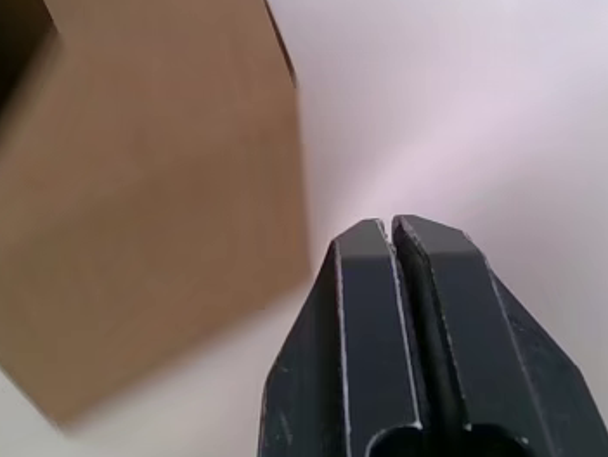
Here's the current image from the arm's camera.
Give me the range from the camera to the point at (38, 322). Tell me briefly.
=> That's 0.126 m.
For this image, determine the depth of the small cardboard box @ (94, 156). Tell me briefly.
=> 0.111 m from the camera.
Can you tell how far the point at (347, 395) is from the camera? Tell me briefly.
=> 0.062 m from the camera.
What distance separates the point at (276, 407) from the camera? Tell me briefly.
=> It's about 0.064 m away.
